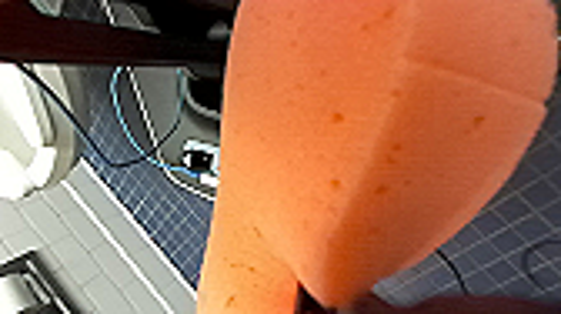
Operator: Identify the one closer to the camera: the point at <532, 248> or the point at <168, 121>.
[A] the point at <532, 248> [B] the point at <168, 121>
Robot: B
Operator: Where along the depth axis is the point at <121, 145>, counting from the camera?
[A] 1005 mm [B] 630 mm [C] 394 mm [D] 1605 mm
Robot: A
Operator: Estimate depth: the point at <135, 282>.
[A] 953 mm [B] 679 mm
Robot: A
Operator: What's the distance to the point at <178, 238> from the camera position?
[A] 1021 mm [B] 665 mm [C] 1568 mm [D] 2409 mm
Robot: A
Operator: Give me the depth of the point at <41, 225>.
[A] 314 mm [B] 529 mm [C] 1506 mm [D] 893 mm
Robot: D
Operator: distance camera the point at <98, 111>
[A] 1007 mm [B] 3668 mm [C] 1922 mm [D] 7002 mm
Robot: A
